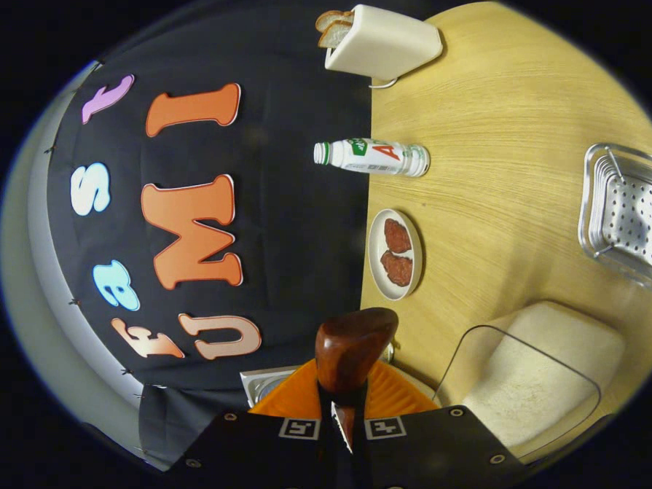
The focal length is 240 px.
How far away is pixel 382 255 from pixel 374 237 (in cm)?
5.3

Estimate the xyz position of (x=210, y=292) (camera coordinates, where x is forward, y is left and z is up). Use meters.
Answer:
(0.691, 0.384, -0.177)

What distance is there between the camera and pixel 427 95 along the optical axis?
0.976 feet

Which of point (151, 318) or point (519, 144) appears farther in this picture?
point (151, 318)

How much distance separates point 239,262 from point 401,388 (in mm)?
660

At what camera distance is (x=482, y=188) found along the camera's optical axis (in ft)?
0.815

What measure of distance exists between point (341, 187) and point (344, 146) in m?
0.342

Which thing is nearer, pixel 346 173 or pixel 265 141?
pixel 265 141

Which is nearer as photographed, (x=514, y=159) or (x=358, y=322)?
(x=358, y=322)

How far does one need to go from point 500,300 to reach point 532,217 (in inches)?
5.08

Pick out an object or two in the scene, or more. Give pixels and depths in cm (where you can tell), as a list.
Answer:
- metal chopstick holder (637, 219)
- bottle (374, 157): 32.5 cm

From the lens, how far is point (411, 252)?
1.432 feet

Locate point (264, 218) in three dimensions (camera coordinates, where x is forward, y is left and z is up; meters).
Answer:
(0.644, 0.177, 0.085)

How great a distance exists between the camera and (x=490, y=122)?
0.652 feet

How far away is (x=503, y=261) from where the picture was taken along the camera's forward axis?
0.228 m

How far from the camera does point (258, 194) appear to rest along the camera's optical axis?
61.1 cm

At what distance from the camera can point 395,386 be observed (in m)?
0.093

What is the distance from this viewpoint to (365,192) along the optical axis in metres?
0.682
